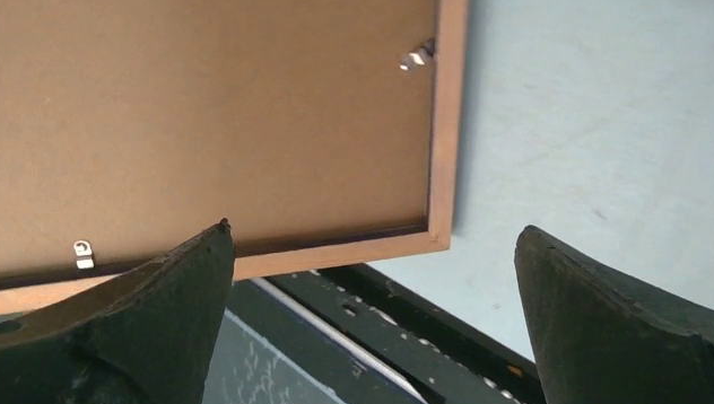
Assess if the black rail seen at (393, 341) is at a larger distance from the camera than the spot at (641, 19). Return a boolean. True
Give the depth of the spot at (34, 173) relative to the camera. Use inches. Looks like 9.6 in.
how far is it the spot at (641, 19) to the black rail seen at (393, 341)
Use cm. About 27.9 cm apart.
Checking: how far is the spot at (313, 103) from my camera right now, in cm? Maybe 26.1 cm.
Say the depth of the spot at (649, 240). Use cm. The camera is 23.9 cm from the spot at (649, 240).
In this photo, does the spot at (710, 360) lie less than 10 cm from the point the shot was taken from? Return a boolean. True
